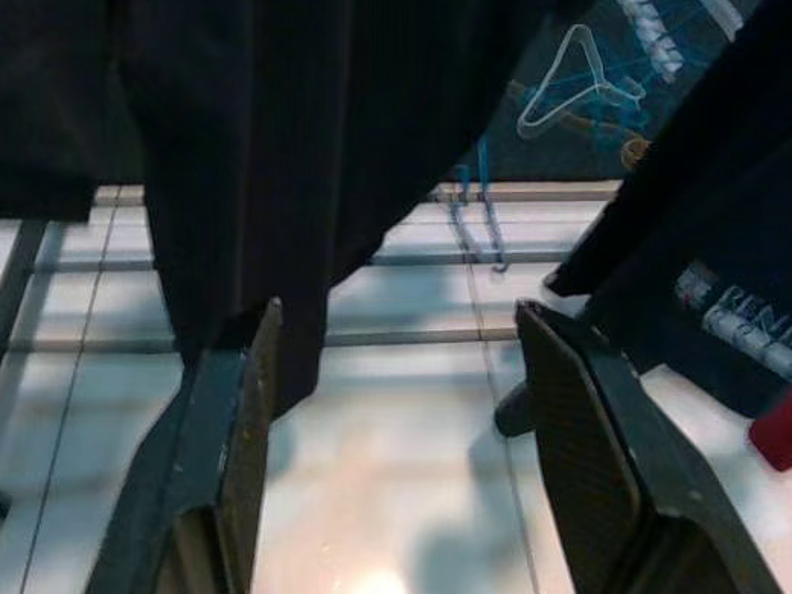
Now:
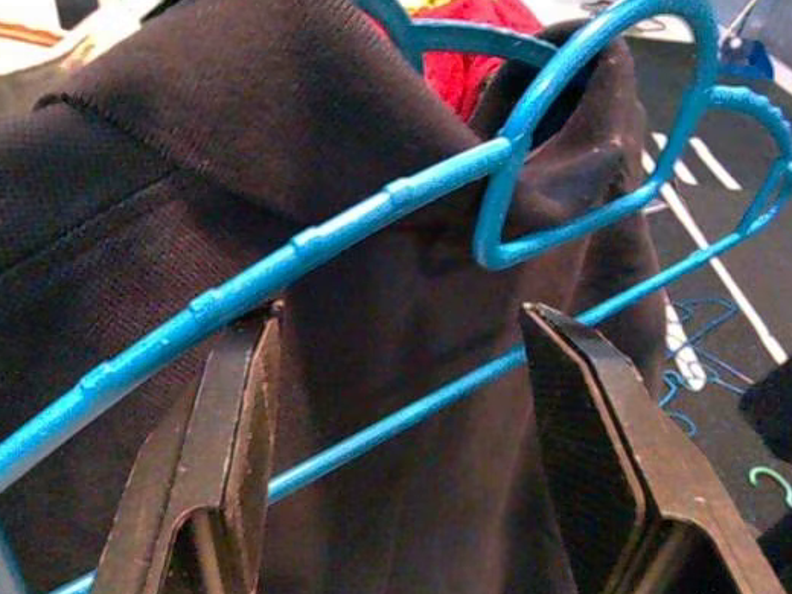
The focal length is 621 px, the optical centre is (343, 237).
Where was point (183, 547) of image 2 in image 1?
on the gripper
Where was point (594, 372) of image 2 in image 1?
on the gripper
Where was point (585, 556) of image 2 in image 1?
on the gripper
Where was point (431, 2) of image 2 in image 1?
out of view
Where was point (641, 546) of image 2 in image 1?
on the gripper
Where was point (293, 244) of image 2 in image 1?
out of view
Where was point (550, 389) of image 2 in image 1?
on the gripper
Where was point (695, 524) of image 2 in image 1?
on the gripper
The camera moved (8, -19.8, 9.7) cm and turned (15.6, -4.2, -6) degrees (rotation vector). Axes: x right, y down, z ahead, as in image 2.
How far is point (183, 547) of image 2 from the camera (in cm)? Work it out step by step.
Same point in image 1: it moves with the camera, so can't triangulate
Depth by eye ≈ 6.6 cm
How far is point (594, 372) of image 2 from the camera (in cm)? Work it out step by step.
Same point in image 1: it moves with the camera, so can't triangulate
Depth by eye ≈ 8.4 cm
